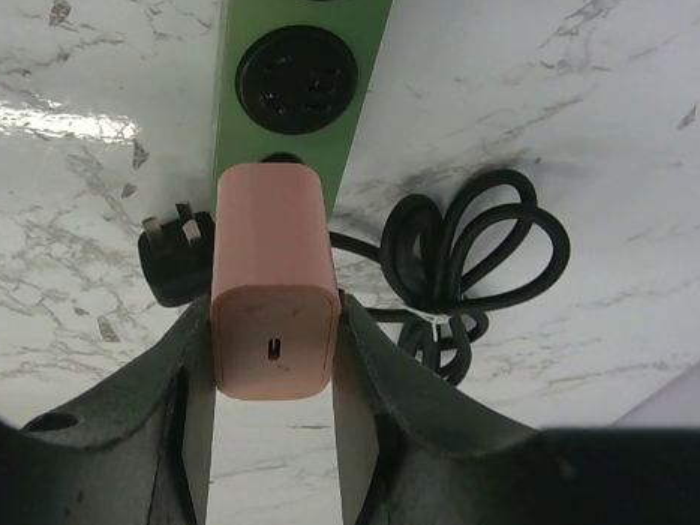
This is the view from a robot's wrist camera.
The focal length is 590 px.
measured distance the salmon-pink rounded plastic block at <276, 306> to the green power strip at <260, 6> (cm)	8.6
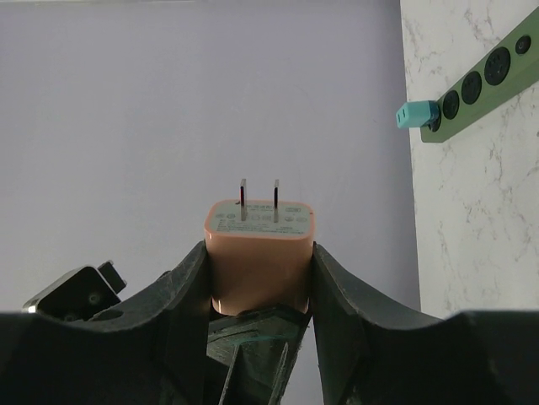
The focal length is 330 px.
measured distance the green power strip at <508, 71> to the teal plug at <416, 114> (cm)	13.5
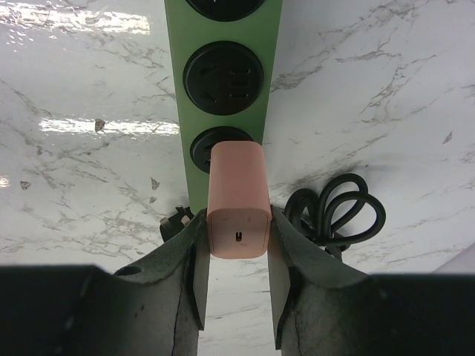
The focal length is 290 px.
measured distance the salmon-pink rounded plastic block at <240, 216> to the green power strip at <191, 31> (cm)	7.7
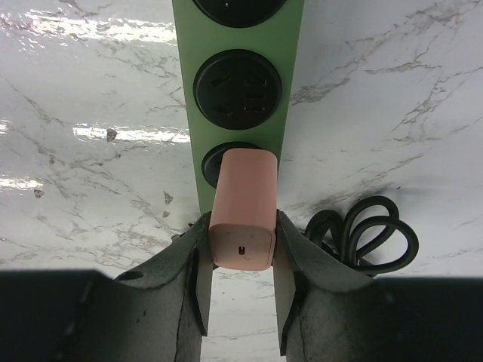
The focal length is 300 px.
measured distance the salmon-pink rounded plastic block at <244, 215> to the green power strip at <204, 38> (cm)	6.8
